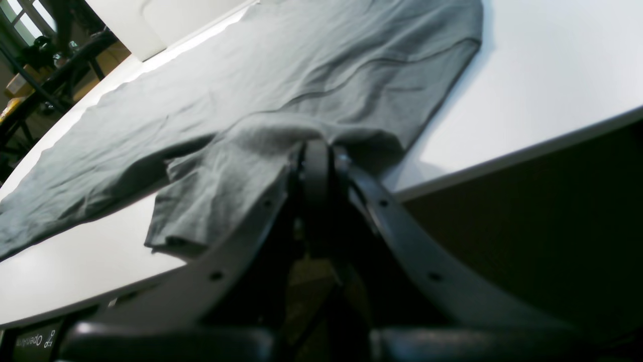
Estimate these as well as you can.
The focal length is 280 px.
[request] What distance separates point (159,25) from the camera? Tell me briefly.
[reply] 68.4 centimetres, roughly.
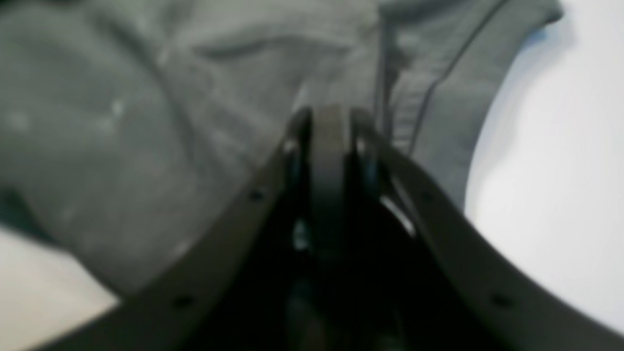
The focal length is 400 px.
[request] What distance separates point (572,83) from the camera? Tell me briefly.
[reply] 14.6 centimetres, roughly.
